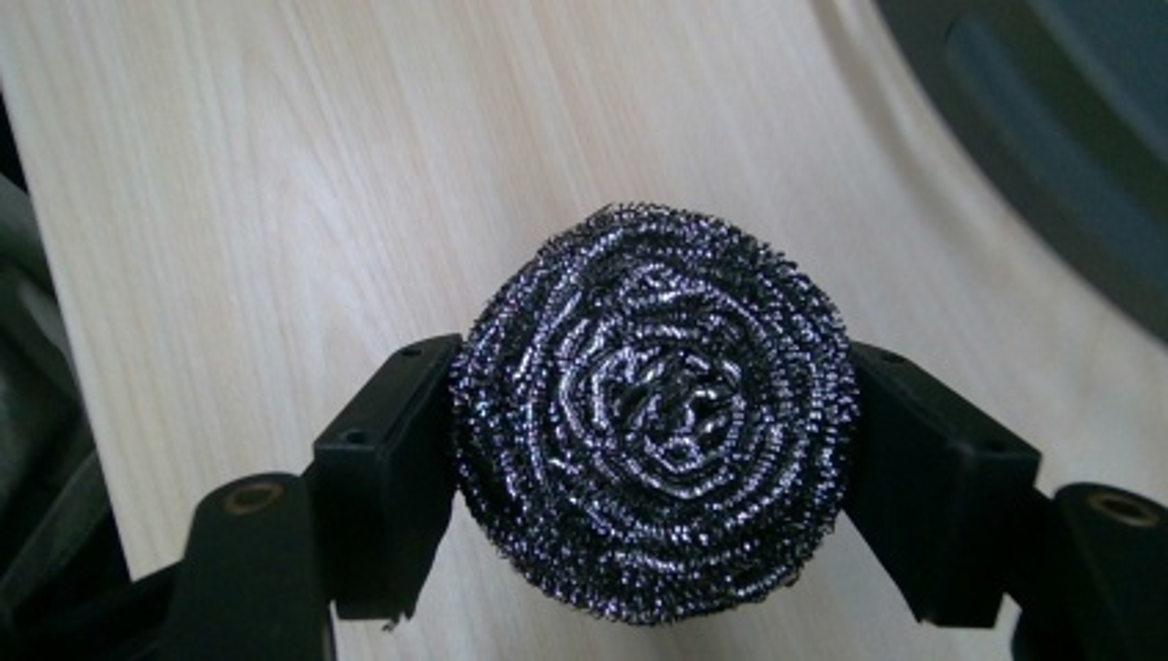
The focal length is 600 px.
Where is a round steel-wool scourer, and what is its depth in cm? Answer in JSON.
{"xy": [654, 378], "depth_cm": 6.6}
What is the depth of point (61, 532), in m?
0.24
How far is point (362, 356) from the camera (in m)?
0.15
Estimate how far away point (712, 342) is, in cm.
6.7
